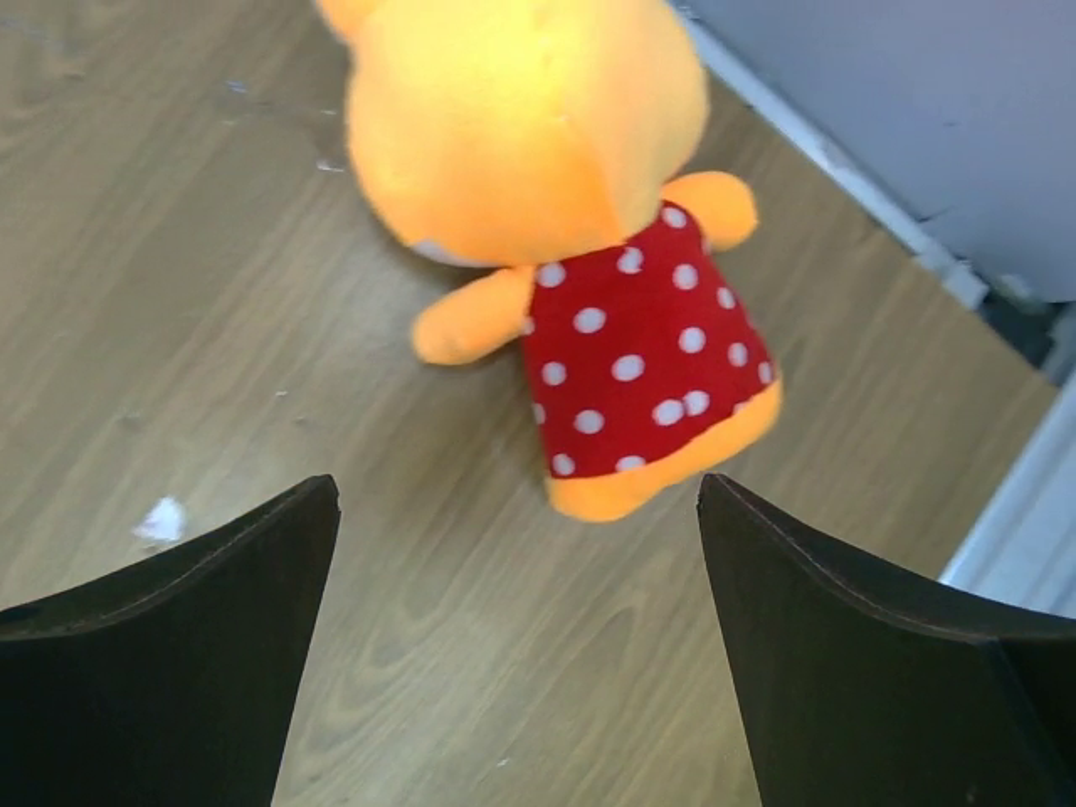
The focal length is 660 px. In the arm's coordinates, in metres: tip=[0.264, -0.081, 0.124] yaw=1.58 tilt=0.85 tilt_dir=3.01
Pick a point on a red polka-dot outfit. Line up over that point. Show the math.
Red polka-dot outfit: pixel (644, 353)
Where the gripper would land: (480, 449)
Error right in the image ~ 0.044 m
Error up in the image ~ 0.035 m
Image right, in the arm's axes = (cos(yaw), sin(yaw)) = (cos(1.58), sin(1.58)) = (-0.009, 1.000)
Image up, in the arm's axes = (-sin(yaw), cos(yaw)) = (-1.000, -0.009)
Move = error right * image right + error up * image up = 0.044 * (-0.009, 1.000) + 0.035 * (-1.000, -0.009) = (-0.035, 0.044) m
New position = tip + move = (0.264, -0.081) + (-0.035, 0.044) = (0.229, -0.037) m
Distance to move = sqrt((-0.035)**2 + 0.044**2) = 0.056 m
Lined up before moving (within 0.02 m)? 0.056 >= 0.02, so no
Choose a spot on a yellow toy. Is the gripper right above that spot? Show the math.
Yellow toy: pixel (522, 130)
Where the gripper would land: (480, 449)
Error right in the image ~ 0.007 m
Error up in the image ~ 0.094 m
Image right, in the arm's axes = (cos(yaw), sin(yaw)) = (cos(1.58), sin(1.58)) = (-0.009, 1.000)
Image up, in the arm's axes = (-sin(yaw), cos(yaw)) = (-1.000, -0.009)
Move = error right * image right + error up * image up = 0.007 * (-0.009, 1.000) + 0.094 * (-1.000, -0.009) = (-0.094, 0.006) m
New position = tip + move = (0.264, -0.081) + (-0.094, 0.006) = (0.170, -0.075) m
Distance to move = sqrt((-0.094)**2 + 0.006**2) = 0.094 m
Lined up (within 0.02 m)? 0.094 >= 0.02, so no
